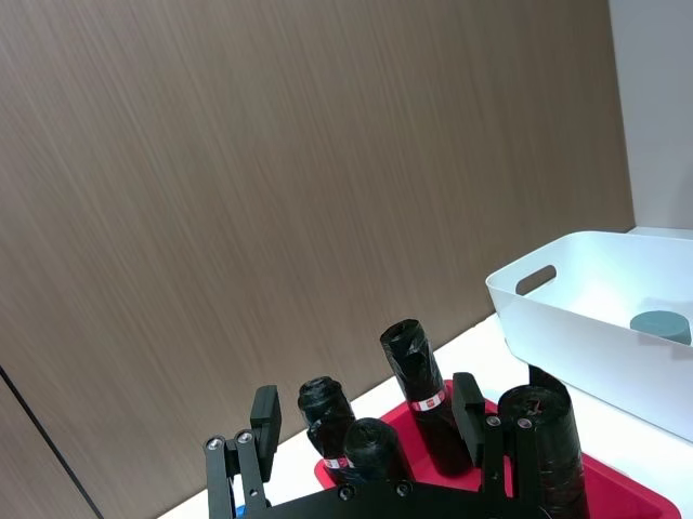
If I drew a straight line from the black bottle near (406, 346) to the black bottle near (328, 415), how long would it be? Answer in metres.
Roughly 0.094 m.
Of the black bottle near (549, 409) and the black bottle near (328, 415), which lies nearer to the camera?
The black bottle near (549, 409).
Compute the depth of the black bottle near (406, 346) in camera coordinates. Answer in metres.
Roughly 0.393 m.
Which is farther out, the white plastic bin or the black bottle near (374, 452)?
The white plastic bin.
